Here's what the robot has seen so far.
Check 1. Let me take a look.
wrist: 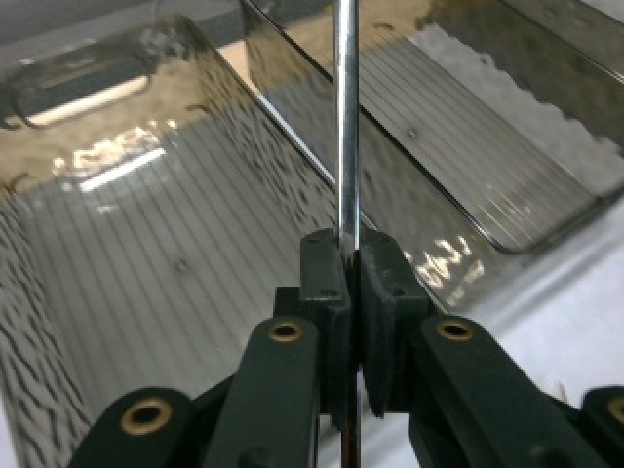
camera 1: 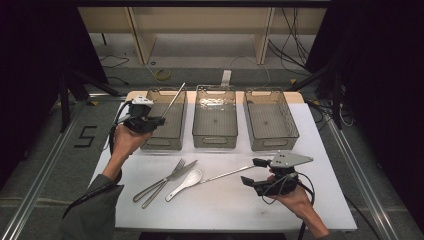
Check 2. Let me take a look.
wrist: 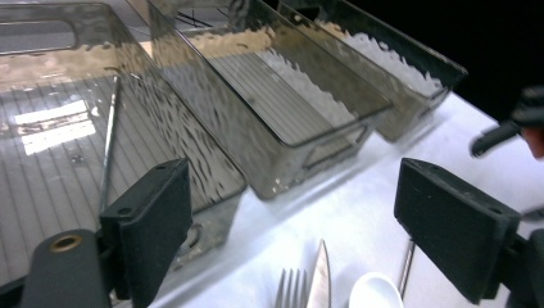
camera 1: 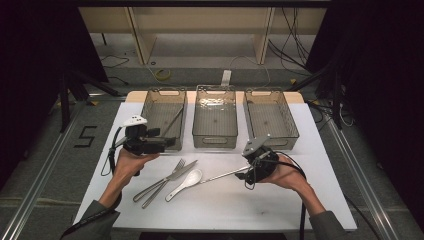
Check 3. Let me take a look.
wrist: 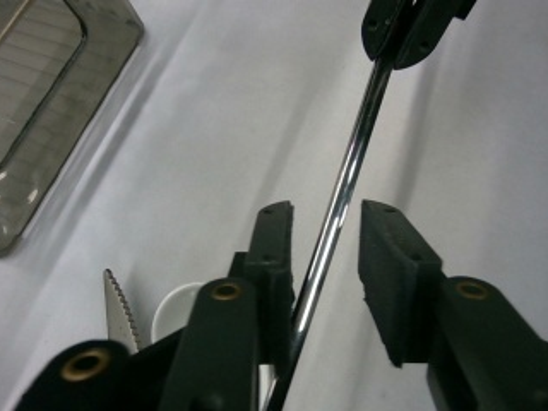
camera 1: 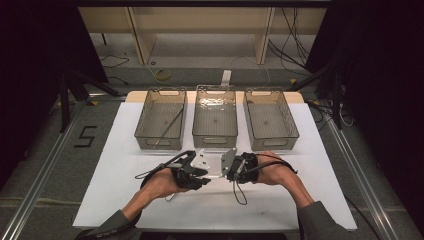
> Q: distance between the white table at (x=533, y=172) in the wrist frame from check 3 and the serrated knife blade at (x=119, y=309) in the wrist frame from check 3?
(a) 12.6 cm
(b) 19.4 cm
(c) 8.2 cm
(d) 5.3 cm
(b) 19.4 cm
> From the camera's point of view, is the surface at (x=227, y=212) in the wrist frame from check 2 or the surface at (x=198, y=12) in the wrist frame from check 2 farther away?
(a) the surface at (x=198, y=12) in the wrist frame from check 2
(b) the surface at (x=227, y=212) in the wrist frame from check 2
(a) the surface at (x=198, y=12) in the wrist frame from check 2
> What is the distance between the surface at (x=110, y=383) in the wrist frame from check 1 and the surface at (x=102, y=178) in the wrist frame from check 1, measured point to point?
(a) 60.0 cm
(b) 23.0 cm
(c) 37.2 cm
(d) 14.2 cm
(d) 14.2 cm
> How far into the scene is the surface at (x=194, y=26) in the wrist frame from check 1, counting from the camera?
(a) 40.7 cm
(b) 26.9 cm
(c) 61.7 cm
(b) 26.9 cm
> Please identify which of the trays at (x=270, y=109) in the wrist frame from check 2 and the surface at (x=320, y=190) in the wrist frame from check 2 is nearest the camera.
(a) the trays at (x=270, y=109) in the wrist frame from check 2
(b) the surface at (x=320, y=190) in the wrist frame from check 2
(b) the surface at (x=320, y=190) in the wrist frame from check 2
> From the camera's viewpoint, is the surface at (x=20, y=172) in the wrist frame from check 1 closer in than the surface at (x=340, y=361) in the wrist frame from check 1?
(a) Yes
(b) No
(b) No
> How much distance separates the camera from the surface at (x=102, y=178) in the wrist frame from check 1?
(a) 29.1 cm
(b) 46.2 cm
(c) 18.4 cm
(a) 29.1 cm
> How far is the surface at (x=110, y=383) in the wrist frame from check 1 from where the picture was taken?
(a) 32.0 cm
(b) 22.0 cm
(b) 22.0 cm
